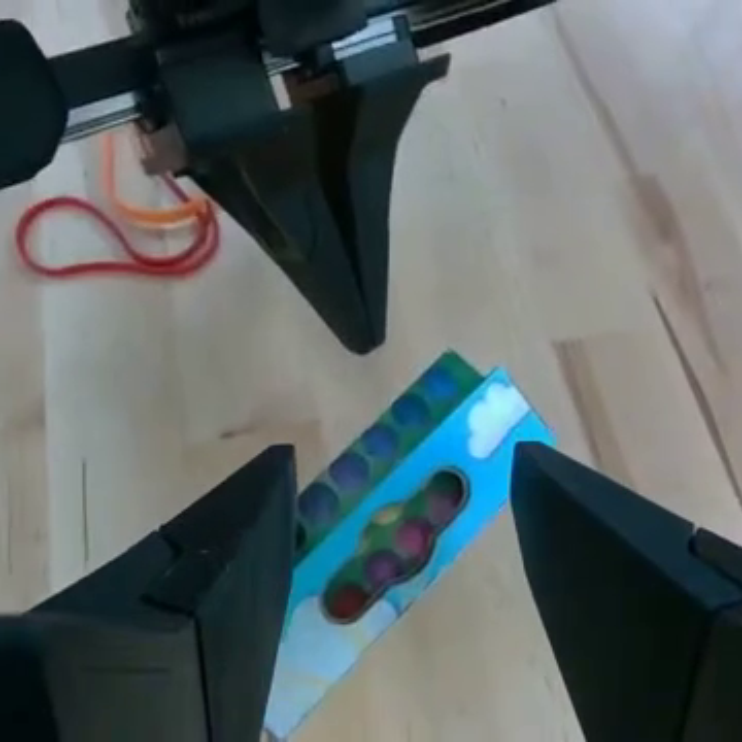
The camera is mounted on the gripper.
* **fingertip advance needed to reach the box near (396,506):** 0.9 centimeters
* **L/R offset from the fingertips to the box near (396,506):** 0.3 centimeters to the left
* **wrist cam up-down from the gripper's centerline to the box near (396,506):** 1.0 centimeters down
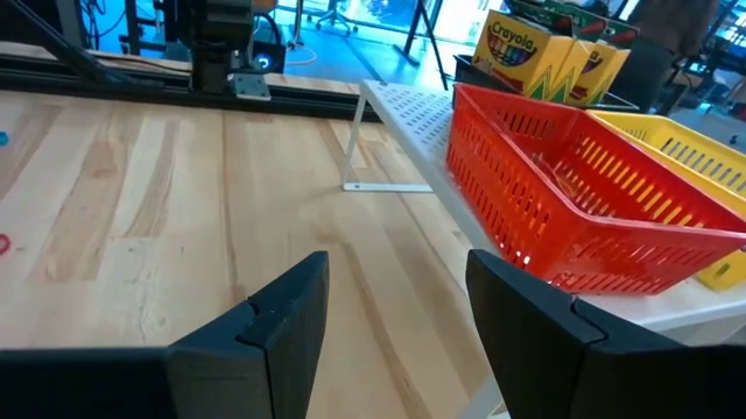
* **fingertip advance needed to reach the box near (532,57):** 22.2 centimeters
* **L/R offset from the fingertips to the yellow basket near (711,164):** 26.4 centimeters to the right
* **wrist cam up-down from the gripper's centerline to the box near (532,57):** 6.2 centimeters up
